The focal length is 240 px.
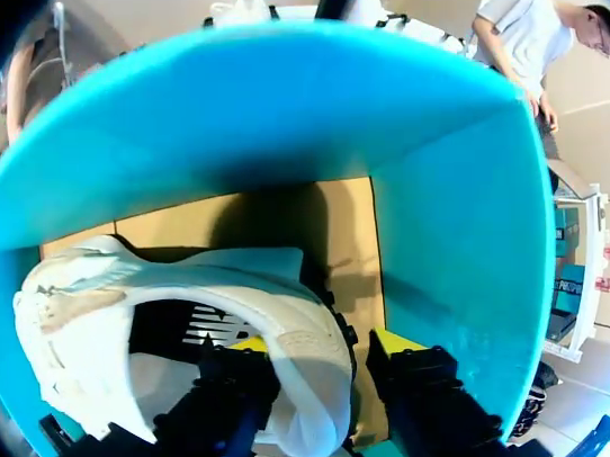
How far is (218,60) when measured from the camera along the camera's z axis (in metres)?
0.035

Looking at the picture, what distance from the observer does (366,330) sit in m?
0.175

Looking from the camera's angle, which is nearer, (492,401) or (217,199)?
(492,401)

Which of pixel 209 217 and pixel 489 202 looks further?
pixel 209 217

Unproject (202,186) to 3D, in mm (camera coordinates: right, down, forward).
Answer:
(-59, -24, 124)

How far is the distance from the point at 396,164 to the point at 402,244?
0.167 feet

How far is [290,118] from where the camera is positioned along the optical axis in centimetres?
6.7

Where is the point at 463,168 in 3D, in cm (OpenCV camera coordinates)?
(6.5, -2.6, 8.1)

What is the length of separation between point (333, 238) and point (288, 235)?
33 mm

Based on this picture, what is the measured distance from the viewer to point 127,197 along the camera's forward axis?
104mm

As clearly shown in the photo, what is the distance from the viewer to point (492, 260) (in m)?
0.070

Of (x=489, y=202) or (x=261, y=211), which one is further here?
(x=261, y=211)

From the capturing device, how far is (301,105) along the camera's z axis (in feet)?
0.197

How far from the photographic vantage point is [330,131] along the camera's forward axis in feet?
0.265

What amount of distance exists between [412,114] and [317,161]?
2.24 inches

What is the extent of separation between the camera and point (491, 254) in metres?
0.071

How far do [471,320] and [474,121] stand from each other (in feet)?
0.286

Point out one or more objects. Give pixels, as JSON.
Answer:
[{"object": "shoe", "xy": [88, 304]}]
